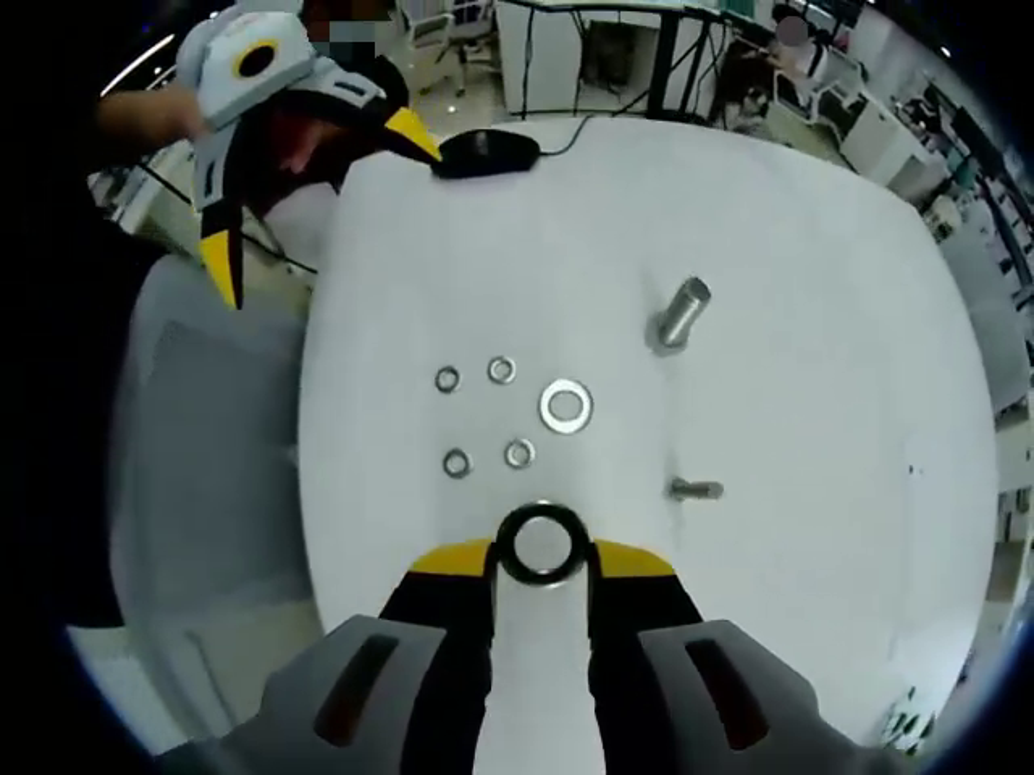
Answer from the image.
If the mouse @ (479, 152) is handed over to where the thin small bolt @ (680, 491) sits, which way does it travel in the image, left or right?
Right
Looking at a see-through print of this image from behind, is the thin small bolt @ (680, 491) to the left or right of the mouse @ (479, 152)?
Left
